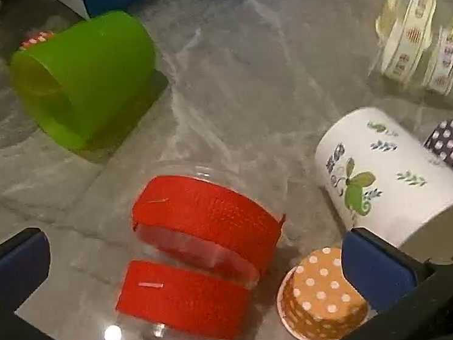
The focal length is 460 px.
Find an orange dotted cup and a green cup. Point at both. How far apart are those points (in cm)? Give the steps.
Orange dotted cup: at (321, 308), depth ≈ 19.1 cm
Green cup: at (78, 79), depth ≈ 26.7 cm
Difference in the image plane ≈ 17.0 cm
Depth difference = 26.7 - 19.1 = 7.6 cm
Distance = √(difference in the image plane² + depth difference²) = √(17.0² + 7.6²) = 18.6 cm
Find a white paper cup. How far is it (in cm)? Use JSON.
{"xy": [385, 184], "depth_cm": 19.5}
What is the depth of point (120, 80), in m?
0.296
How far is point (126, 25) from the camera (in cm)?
30.2
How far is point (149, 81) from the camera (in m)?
0.343
